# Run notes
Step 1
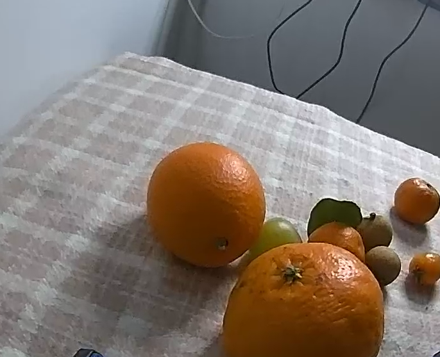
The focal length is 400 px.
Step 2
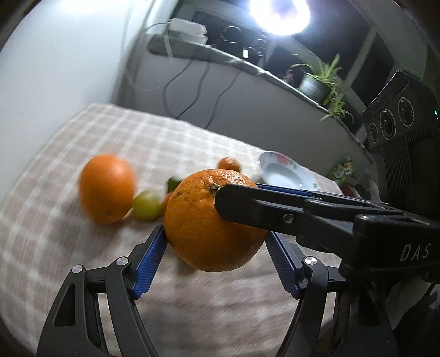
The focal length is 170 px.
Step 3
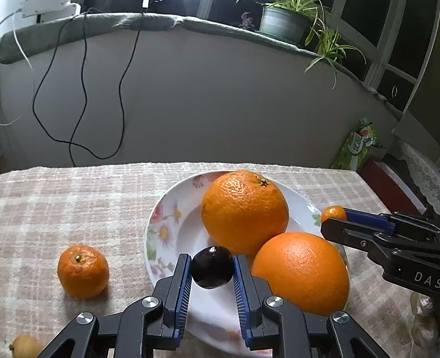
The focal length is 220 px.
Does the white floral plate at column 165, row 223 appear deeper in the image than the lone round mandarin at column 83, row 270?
yes

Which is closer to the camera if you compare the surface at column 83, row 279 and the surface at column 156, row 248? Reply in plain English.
In this photo, of the surface at column 83, row 279 and the surface at column 156, row 248, the one closer to the camera is the surface at column 83, row 279.

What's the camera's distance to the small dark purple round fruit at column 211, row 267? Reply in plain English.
The camera sees the small dark purple round fruit at column 211, row 267 at a depth of 4.1 in.

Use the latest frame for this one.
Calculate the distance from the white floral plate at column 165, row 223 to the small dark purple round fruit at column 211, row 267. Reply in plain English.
The direct distance between the white floral plate at column 165, row 223 and the small dark purple round fruit at column 211, row 267 works out to 2.8 in.

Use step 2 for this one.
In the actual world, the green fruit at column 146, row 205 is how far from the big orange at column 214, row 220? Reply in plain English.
Taking depth into account, the green fruit at column 146, row 205 and the big orange at column 214, row 220 are 4.2 in apart.

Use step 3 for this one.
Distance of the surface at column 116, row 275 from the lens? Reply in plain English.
The scene depth at the surface at column 116, row 275 is 5.7 in.

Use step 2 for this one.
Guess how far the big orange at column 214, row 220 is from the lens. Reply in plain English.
The depth of the big orange at column 214, row 220 is 3.5 in.

